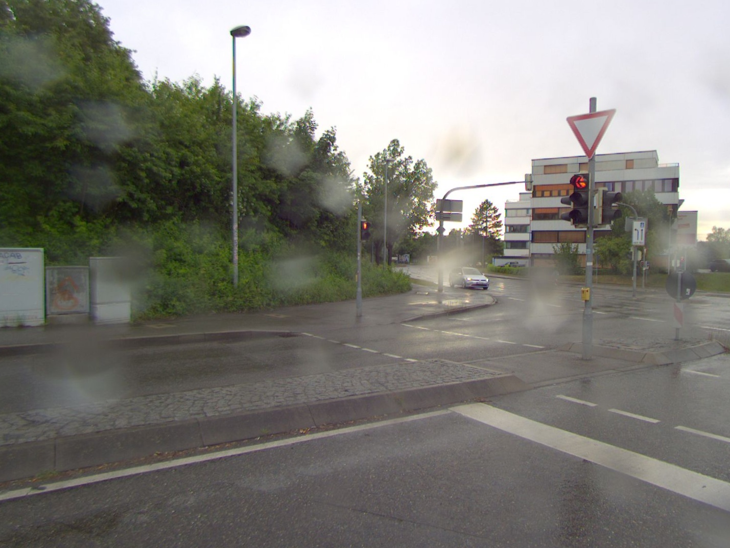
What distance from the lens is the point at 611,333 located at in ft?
37.1

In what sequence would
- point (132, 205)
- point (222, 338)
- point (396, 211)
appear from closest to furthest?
point (222, 338) → point (132, 205) → point (396, 211)

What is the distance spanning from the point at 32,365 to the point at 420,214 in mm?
37961

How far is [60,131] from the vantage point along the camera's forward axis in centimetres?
1335

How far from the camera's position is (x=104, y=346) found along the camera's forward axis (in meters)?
9.24

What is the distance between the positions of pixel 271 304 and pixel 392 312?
4.00 metres

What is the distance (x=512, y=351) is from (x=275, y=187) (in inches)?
594

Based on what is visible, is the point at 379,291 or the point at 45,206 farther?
the point at 379,291

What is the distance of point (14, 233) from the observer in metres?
13.3

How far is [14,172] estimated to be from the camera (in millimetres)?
13501

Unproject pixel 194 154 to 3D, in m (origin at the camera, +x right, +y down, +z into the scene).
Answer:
(-5.53, -3.75, 16.86)

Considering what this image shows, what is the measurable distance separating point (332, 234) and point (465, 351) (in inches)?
823

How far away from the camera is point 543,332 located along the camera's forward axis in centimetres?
1161

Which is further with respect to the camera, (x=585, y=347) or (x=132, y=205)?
(x=132, y=205)

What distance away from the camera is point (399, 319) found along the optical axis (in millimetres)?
13709

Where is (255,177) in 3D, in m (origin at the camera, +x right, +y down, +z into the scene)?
(-4.47, -3.82, 21.05)

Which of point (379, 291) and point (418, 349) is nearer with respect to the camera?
point (418, 349)

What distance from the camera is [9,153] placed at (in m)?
13.8

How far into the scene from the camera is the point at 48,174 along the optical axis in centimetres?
1378

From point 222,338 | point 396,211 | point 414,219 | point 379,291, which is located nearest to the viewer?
point 222,338

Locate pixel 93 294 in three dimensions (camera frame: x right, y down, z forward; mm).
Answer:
(-5927, 418, 11509)

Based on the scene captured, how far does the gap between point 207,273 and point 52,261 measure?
12.7ft

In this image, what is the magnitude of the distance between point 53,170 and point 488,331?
39.4 feet
